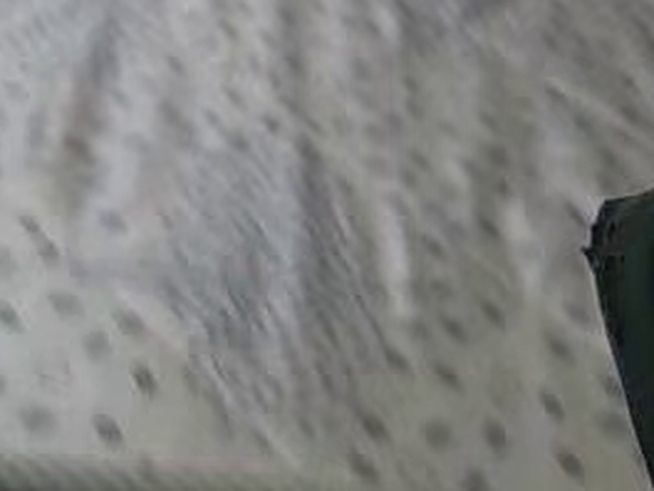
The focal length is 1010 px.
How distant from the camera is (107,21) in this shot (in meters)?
0.363

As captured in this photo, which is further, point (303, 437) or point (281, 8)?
point (281, 8)

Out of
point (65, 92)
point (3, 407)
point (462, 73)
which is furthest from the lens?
point (462, 73)

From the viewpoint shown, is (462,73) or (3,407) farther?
(462,73)

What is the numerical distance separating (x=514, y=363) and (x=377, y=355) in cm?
3.9

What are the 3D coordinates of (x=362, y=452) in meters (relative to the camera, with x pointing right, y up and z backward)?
(0.008, -0.052, -0.263)

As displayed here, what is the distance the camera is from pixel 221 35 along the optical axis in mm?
372

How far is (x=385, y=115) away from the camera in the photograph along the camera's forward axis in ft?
1.179

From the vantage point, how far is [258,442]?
0.258 meters

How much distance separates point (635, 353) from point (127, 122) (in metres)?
0.250

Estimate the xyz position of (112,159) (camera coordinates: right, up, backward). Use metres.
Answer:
(-0.068, 0.027, -0.313)

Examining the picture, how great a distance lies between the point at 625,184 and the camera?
1.188 feet

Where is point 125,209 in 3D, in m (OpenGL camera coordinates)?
(-0.061, 0.011, -0.300)

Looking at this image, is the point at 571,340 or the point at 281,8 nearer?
the point at 571,340

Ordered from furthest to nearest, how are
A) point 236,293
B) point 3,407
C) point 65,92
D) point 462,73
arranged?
point 462,73 → point 65,92 → point 236,293 → point 3,407

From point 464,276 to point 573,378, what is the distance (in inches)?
1.66

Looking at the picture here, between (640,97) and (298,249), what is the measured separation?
0.171 m

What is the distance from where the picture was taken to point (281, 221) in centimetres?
31.1

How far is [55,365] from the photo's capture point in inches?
10.13

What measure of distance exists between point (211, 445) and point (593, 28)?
0.265 meters

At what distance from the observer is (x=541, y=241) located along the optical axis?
0.332 metres

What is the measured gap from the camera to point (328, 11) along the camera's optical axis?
0.398m

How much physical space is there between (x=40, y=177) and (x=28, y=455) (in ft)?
0.311
